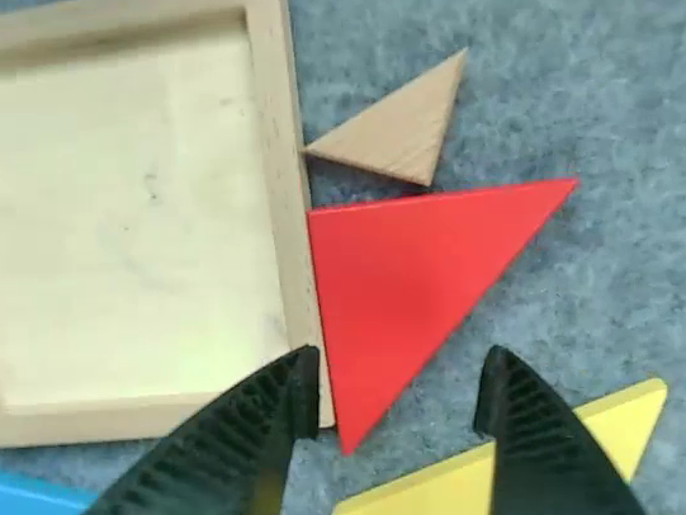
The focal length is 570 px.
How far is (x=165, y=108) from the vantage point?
15.8cm

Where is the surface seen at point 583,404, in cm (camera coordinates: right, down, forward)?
(6.1, 3.7, 14.5)

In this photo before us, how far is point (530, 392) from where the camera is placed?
10.7 centimetres

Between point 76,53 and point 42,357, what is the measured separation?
0.295 ft

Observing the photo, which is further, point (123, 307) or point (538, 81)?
point (123, 307)

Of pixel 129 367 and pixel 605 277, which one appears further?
pixel 129 367

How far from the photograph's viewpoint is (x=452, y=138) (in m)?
0.145

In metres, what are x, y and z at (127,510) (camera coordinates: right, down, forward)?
(-0.030, 0.035, 0.080)

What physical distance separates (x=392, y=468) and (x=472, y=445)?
0.023m

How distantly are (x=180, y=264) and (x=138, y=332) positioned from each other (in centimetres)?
2.5

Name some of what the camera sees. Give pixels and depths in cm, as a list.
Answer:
- yellow triangle [436, 509]: 15.1 cm
- plain wooden triangle [398, 128]: 14.1 cm
- red triangle [411, 261]: 14.3 cm

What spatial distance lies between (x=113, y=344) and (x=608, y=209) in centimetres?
14.2

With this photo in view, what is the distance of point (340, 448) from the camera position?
162mm

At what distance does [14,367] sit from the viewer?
17.9 cm

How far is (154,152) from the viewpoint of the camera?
160mm

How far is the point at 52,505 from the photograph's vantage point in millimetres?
174

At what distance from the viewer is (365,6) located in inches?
5.79
